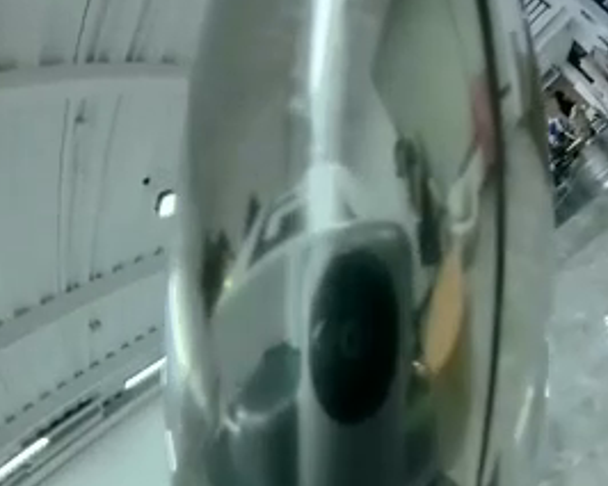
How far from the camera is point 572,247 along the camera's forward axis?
296.6 centimetres

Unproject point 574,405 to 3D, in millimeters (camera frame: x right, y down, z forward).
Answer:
(1274, 668, 1212)

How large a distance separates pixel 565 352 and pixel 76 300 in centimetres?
369.7

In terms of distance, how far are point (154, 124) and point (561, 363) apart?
2.996 meters

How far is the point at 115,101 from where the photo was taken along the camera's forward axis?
6.688ft

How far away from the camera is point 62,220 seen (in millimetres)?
2291

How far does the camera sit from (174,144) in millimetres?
2690

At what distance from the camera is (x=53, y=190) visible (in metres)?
2.081

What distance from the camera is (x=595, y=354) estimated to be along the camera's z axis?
1.403m

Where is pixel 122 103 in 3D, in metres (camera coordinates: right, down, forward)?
(-1.095, -0.903, 2.089)

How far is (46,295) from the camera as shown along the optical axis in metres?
2.581

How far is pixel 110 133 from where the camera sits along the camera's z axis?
217.1 centimetres

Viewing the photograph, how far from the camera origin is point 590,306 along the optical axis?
6.045 ft

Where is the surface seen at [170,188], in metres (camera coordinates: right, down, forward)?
(-1.128, -0.500, 2.997)
